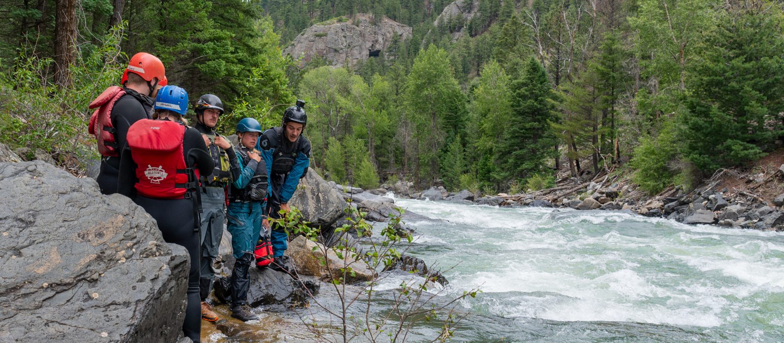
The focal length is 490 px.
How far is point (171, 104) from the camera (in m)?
3.264
